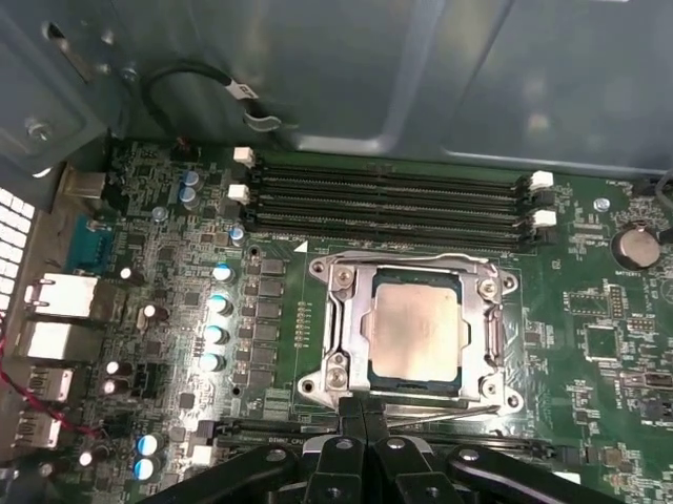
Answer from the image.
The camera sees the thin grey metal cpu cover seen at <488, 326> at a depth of 19.3 cm.
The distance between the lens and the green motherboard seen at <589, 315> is 20.3 cm.
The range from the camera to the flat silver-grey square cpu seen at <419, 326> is 19.0 cm.
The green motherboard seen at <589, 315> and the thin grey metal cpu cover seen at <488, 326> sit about 5.4 cm from each other.
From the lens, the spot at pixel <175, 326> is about 19.5 cm away.
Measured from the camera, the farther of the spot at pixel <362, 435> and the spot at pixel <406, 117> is the spot at pixel <406, 117>.
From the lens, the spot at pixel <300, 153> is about 22.1 cm away.
